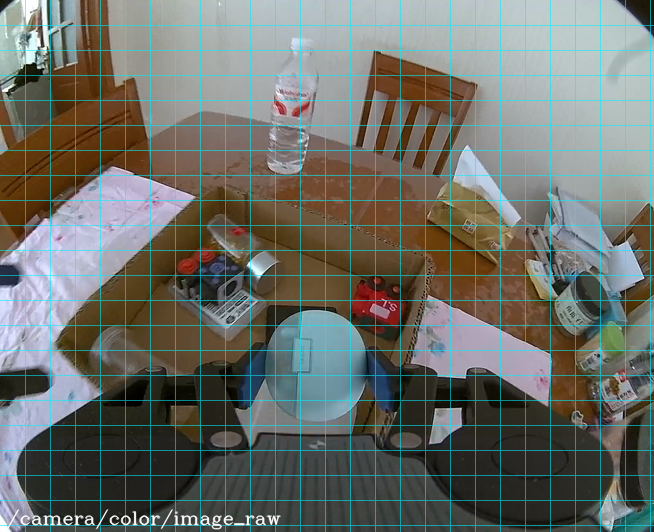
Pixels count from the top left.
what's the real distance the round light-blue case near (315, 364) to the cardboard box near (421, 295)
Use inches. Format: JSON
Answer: {"answer_in": 6.5}
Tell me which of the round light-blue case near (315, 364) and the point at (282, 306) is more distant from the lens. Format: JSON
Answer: {"answer": "point at (282, 306)"}
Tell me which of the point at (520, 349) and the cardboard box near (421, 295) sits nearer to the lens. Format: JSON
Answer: {"answer": "cardboard box near (421, 295)"}
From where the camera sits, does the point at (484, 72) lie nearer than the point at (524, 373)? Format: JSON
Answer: {"answer": false}
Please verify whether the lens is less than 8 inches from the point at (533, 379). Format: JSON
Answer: {"answer": false}
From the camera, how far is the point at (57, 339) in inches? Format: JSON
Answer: {"answer_in": 7.0}
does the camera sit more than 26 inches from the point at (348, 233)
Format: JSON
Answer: {"answer": false}
